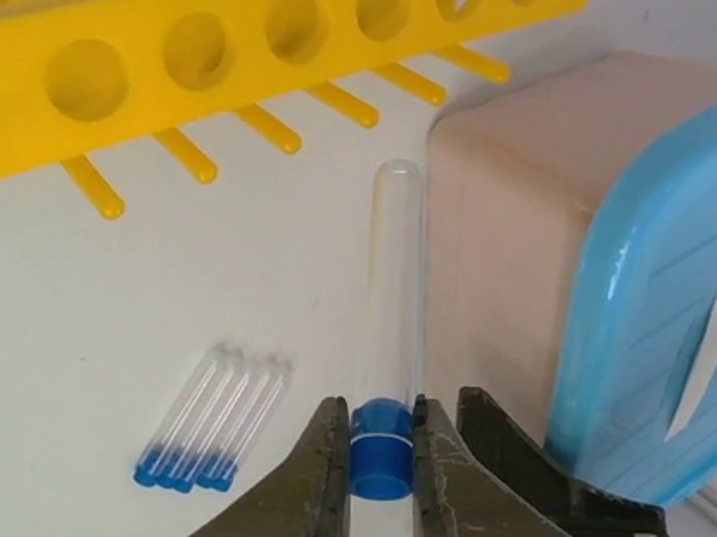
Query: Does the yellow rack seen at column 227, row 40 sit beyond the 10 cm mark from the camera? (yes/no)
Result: yes
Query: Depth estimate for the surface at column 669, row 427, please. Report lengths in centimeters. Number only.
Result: 43.5
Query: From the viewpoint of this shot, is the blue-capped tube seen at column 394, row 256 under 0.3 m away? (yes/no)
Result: yes
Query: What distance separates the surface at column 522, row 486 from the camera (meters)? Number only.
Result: 0.357
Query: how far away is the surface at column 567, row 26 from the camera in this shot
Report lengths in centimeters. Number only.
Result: 43.5
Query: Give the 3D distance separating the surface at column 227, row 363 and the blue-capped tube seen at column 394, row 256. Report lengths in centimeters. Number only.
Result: 26.6
